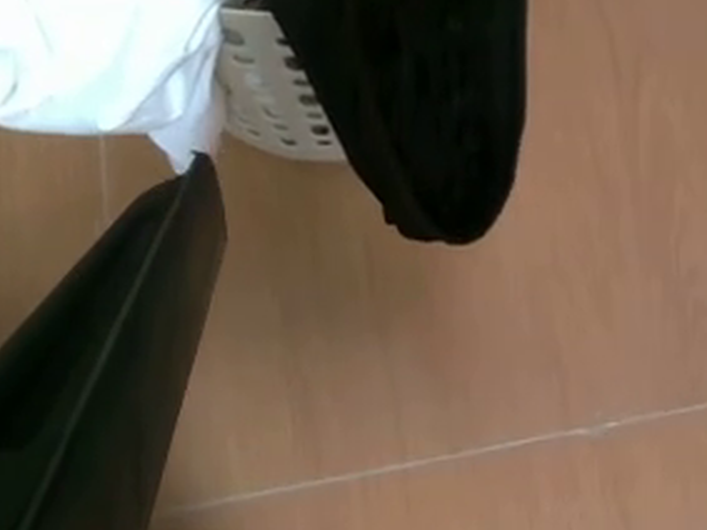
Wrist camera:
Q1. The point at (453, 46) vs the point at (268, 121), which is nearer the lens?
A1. The point at (453, 46).

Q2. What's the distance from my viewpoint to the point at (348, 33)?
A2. Roughly 395 mm.

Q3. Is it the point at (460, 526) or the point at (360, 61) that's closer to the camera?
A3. The point at (360, 61).

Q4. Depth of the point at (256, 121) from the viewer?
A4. Roughly 655 mm.

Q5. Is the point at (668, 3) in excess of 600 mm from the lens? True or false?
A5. True.

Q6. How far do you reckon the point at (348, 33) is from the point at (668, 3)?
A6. Roughly 541 mm.

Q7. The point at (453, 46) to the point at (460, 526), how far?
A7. Roughly 434 mm.

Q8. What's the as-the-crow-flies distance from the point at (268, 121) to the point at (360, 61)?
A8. Roughly 258 mm.

